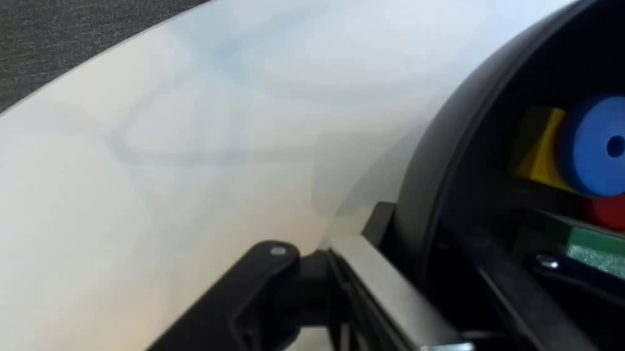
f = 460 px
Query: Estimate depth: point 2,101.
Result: 91.2 centimeters.
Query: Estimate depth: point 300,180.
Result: 19.6 centimeters.
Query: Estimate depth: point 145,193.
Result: 19.2 centimeters.
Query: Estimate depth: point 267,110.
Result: 19.4 centimeters.
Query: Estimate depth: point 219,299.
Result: 9.8 centimeters.
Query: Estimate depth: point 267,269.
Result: 11.0 centimeters.
